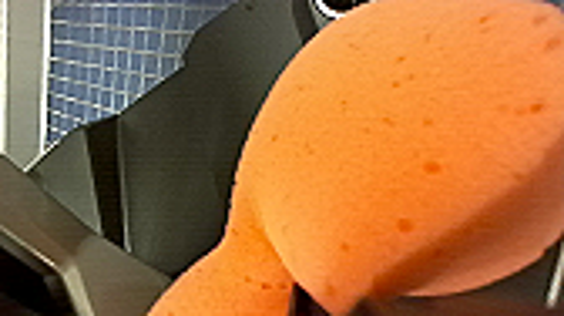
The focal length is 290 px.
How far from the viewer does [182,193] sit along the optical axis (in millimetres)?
335

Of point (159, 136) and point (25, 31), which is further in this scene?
point (25, 31)

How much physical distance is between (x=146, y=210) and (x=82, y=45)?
0.666 metres

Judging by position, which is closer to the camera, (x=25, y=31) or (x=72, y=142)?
(x=72, y=142)

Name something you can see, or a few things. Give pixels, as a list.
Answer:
- sponge [404,152]

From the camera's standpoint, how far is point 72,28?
2.623 feet

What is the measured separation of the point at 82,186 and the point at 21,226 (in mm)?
224

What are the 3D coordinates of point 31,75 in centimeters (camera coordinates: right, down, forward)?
(-70.3, -24.7, 84.5)

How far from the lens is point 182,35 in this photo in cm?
63.6

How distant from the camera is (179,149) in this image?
0.341 metres

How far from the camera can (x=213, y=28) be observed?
27.6 centimetres

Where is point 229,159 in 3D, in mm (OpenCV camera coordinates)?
(-40, -1, 268)

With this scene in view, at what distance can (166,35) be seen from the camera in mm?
657

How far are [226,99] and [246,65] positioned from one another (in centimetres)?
3.6

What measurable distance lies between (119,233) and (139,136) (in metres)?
0.129

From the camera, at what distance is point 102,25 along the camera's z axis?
29.35 inches

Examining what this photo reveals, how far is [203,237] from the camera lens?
0.317m

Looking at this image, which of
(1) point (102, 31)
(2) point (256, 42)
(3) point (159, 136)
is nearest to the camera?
(2) point (256, 42)
